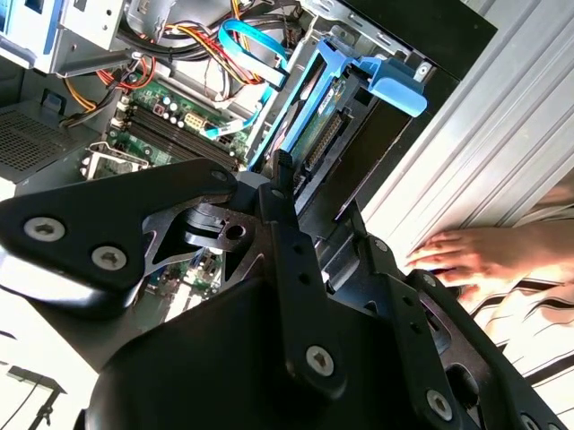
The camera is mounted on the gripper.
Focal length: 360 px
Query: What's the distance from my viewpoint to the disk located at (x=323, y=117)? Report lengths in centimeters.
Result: I'd estimate 15 centimeters.
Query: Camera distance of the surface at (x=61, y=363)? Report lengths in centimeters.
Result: Estimated at 6 centimeters.
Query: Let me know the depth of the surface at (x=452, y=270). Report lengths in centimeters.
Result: About 45 centimeters from the camera.
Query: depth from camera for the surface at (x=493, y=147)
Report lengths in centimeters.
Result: 43 centimeters or so.
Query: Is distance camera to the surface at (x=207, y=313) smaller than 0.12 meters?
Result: Yep
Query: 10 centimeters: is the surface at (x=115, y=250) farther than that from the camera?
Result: Nope
